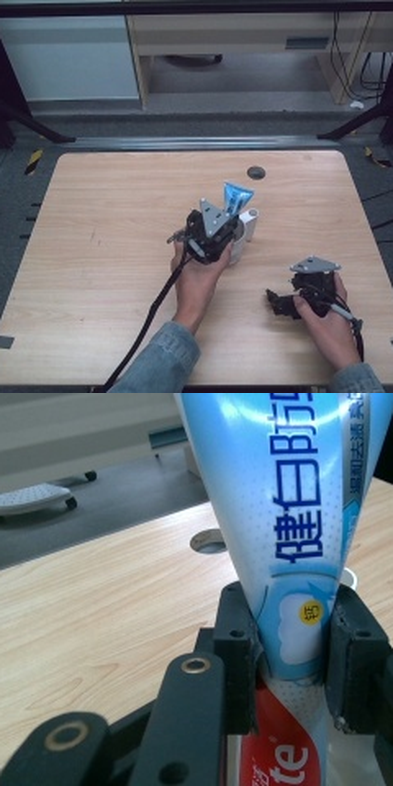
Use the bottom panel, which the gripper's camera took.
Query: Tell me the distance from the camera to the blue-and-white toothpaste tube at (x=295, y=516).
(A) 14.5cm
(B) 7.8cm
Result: B
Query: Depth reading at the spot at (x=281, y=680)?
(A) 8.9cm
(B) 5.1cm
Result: A
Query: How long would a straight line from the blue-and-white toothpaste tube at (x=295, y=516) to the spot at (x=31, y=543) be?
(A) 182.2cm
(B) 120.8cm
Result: A
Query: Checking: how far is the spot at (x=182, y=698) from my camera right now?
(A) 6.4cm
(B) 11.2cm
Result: A
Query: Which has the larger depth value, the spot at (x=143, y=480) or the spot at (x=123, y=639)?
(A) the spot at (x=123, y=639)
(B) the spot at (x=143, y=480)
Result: B
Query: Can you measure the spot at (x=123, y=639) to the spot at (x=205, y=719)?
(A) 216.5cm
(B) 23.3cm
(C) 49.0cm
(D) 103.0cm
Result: B
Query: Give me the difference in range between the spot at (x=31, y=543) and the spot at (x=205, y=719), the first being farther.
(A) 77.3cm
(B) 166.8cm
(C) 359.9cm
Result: B
